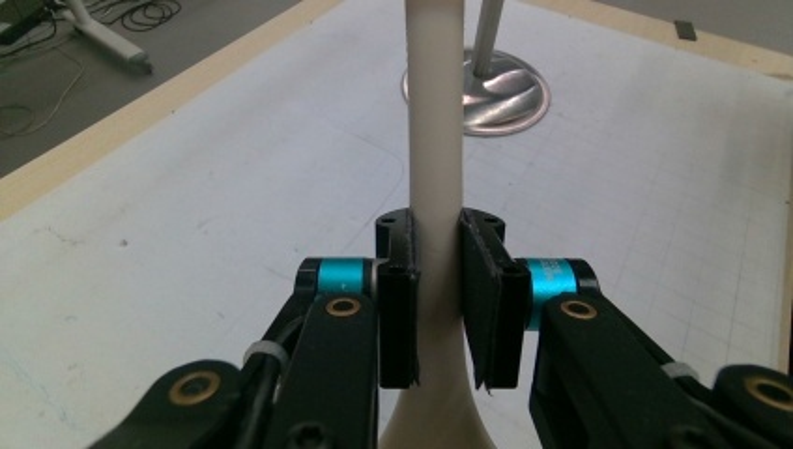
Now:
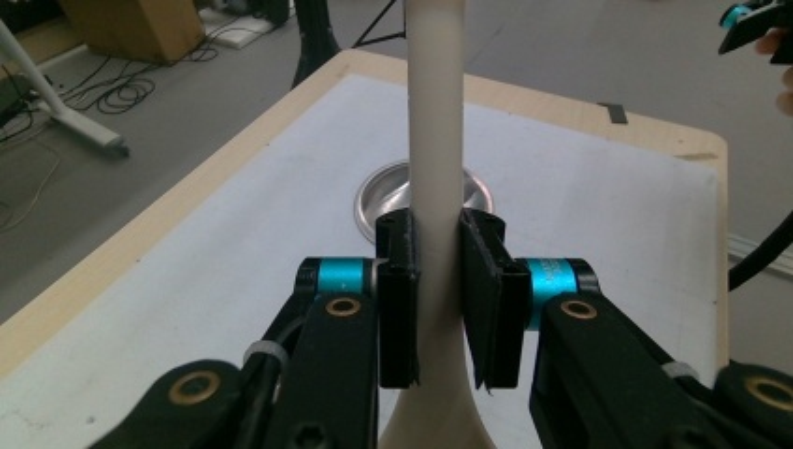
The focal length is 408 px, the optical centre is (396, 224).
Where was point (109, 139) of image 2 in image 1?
[133, 53]
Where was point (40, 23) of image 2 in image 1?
out of view
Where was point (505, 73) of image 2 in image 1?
hidden
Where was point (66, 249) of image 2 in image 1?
hidden
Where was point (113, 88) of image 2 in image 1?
[138, 6]
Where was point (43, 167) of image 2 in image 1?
[66, 76]
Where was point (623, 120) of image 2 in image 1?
[692, 37]
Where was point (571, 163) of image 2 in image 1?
[634, 66]
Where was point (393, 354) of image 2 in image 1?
on the gripper
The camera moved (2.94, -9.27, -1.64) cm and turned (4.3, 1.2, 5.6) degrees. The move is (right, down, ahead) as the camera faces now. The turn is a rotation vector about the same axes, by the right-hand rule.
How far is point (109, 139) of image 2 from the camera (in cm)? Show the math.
Match in image 1: (133, 53)
Lens distortion: small
Without the rotation = (133, 53) rotated by (-4.3, -1.2, -5.6) degrees = (114, 112)
Parallax in y = 112 − 139 = -27 px
Pixels from centre = 112 − 224 = -112 px
Depth = (focal length × move down − pixels from centre × move ahead) / parallax = (408 × (-9.27) − (-112) × (-1.64)) / (-27) = (-3782.16 − 183.68) / (-27) = -3965.84 / (-27) = 146.9 cm
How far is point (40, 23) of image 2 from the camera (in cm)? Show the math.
Match in image 1: out of view, so can't triangulate
Estimated depth ≈ 191.9 cm
